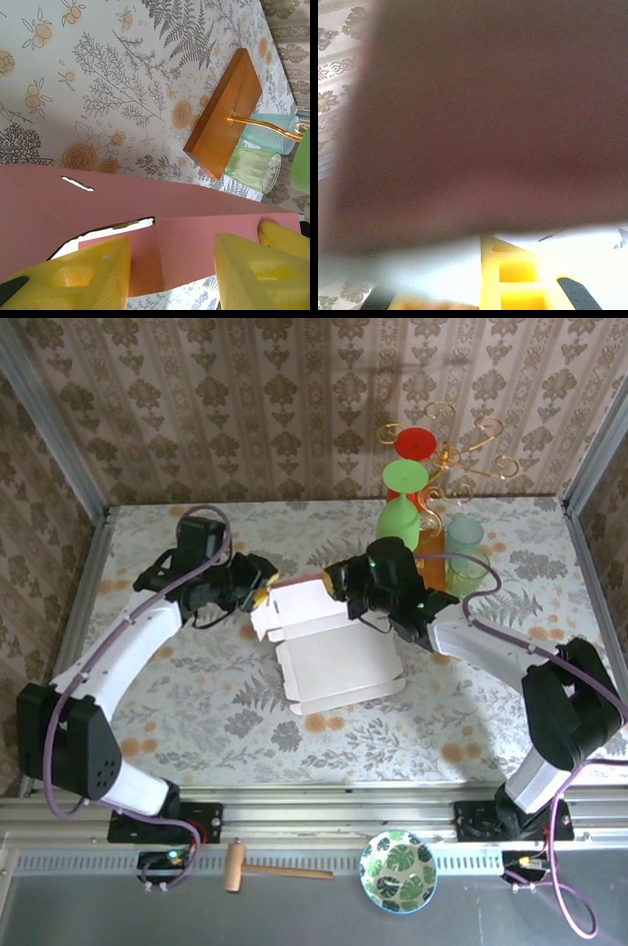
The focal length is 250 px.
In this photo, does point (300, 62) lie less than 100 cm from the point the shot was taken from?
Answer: Yes
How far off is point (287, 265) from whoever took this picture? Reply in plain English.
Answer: Point (287, 265) sits 6.6 cm from the camera.
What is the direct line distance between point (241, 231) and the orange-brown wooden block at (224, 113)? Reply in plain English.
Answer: The actual distance between point (241, 231) and the orange-brown wooden block at (224, 113) is close to 31.7 cm.
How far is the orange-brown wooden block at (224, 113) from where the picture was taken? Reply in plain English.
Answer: The orange-brown wooden block at (224, 113) sits 42.9 cm from the camera.
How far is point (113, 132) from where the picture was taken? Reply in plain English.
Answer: Measured from the camera, point (113, 132) is 30.3 cm away.
